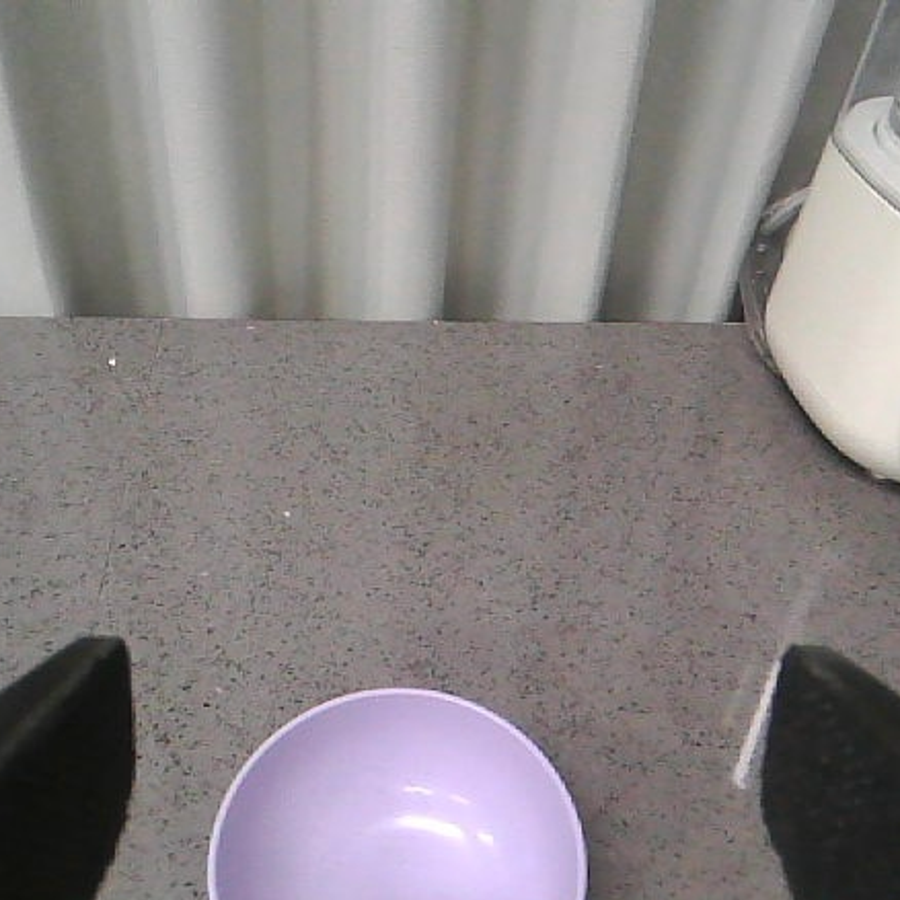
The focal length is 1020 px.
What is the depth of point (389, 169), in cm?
65.5
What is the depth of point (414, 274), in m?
0.71
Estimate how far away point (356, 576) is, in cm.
54.0
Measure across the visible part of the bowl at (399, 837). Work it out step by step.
True span ≈ 13.3 cm
Edges: (212, 837), (582, 837)
Span in pixels = 582 − 212 = 370 px
